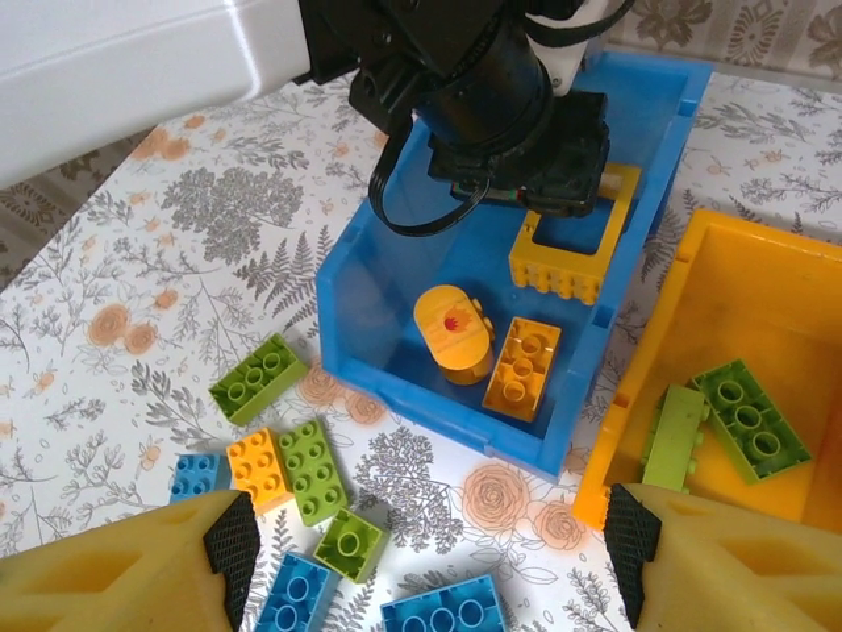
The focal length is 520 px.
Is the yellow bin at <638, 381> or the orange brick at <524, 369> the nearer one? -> yellow bin
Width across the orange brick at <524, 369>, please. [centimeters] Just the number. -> 3.2
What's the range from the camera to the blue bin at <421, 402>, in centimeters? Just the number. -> 29.4
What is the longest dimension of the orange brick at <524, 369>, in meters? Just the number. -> 0.064
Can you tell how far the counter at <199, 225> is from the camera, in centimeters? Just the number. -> 47.6
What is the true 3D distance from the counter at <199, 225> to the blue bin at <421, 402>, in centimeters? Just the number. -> 30.7
